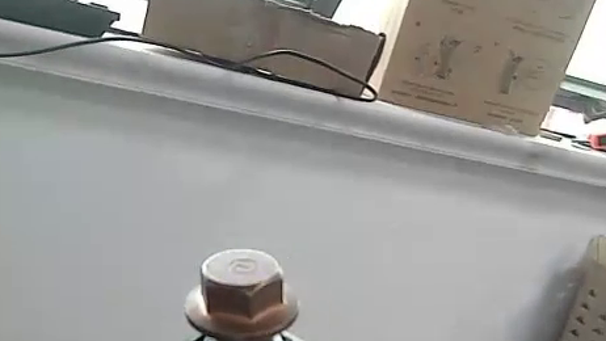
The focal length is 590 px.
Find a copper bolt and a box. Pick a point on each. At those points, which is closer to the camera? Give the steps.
Copper bolt: pixel (240, 304), depth ≈ 11.5 cm
Box: pixel (485, 19), depth ≈ 53.2 cm
Comparison: 11.5 < 53.2
Answer: copper bolt
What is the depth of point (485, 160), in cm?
55.3
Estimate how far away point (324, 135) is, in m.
0.523
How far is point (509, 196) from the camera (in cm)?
59.5
